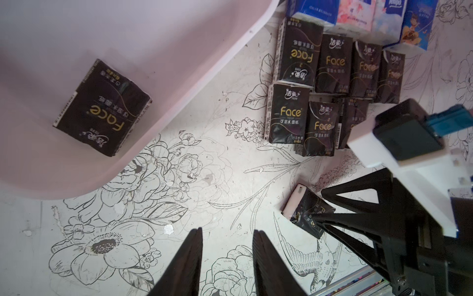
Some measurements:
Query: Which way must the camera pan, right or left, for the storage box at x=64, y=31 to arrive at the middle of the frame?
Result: left
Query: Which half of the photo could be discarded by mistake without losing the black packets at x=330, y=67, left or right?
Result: left
